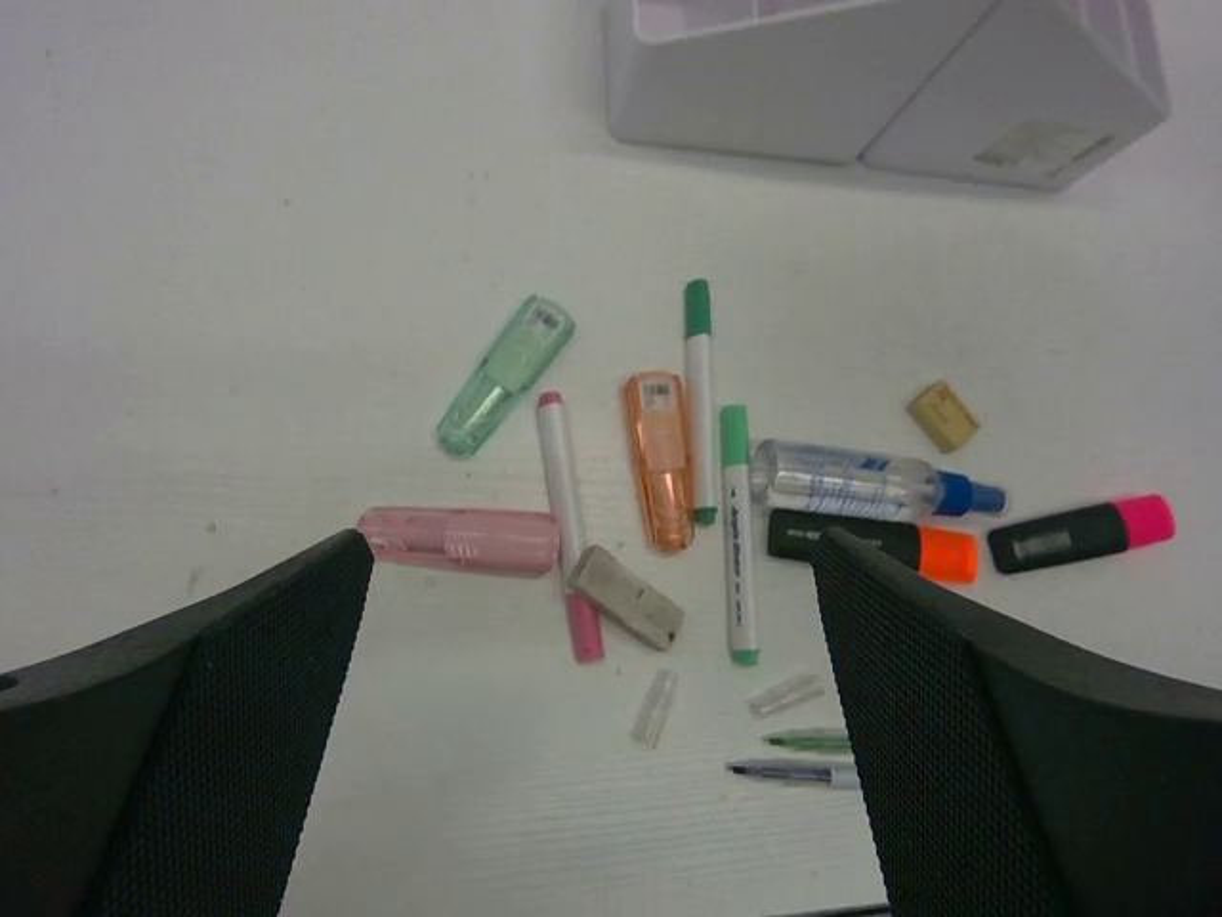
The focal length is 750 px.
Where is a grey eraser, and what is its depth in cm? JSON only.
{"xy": [625, 595], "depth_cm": 31.9}
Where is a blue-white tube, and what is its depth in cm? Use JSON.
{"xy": [869, 476], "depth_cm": 34.6}
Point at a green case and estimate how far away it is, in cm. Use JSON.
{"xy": [506, 375], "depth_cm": 33.7}
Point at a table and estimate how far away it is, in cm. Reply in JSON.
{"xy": [230, 230], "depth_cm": 33.7}
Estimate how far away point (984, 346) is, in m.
0.41
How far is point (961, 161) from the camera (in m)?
0.42
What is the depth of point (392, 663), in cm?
31.1
